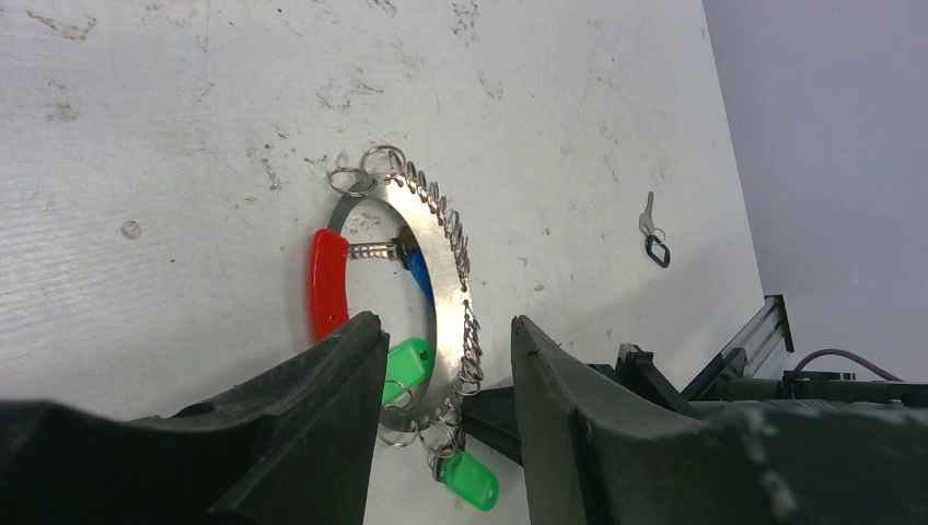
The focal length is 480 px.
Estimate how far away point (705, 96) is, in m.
0.626
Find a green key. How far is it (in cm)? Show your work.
Position in the image: (468, 478)
Endpoints: (458, 496), (482, 465)
Size in pixels = √((482 − 458)² + (496 − 465)²) = 39 px
Physical size ≈ 2.2 cm
Depth = focal length × physical size / size in pixels = 480 × 2.2 / 39 = 27.1 cm
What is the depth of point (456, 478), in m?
0.268
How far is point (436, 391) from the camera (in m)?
0.260
